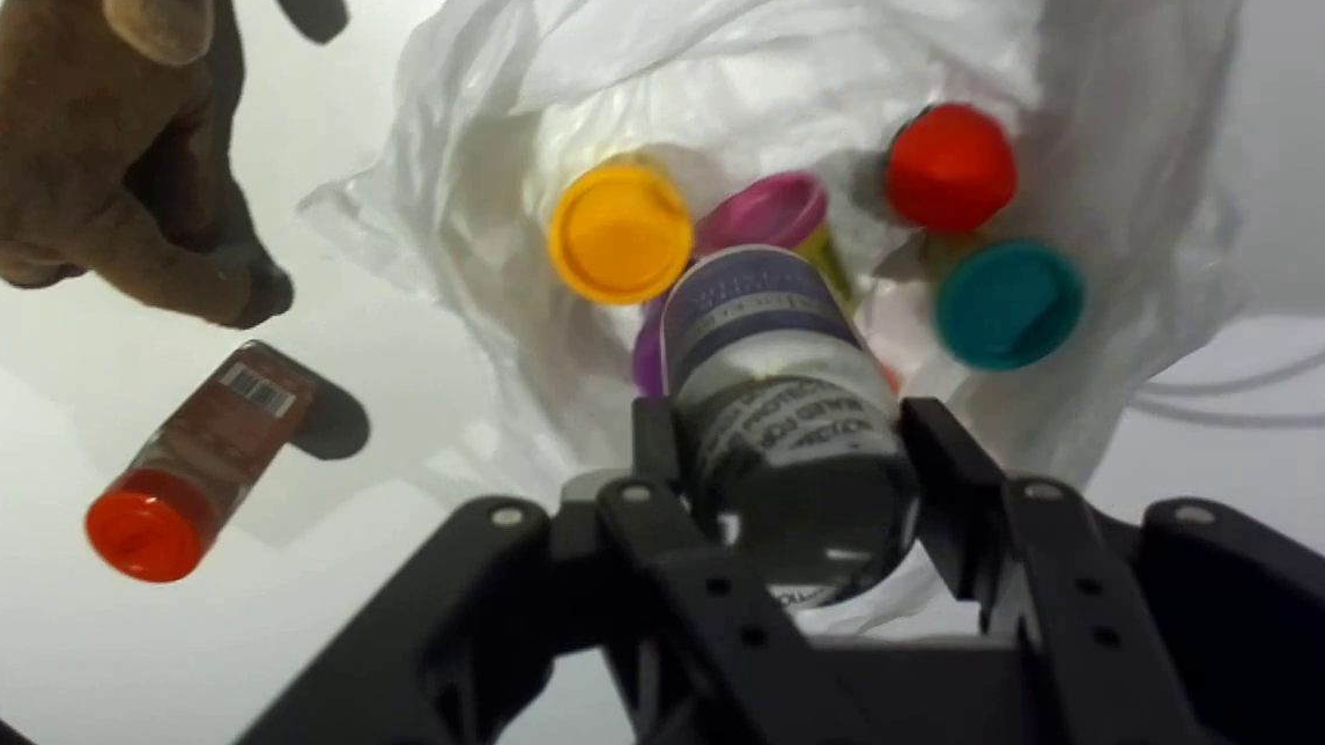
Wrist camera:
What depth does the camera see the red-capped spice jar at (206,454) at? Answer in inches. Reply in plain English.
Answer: Around 13.1 inches.
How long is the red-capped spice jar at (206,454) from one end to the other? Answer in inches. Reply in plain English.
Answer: I'd say 4.5 inches.
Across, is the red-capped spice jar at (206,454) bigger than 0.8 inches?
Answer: yes
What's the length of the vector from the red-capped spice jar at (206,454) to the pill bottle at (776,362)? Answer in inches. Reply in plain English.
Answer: Looks like 10.5 inches.
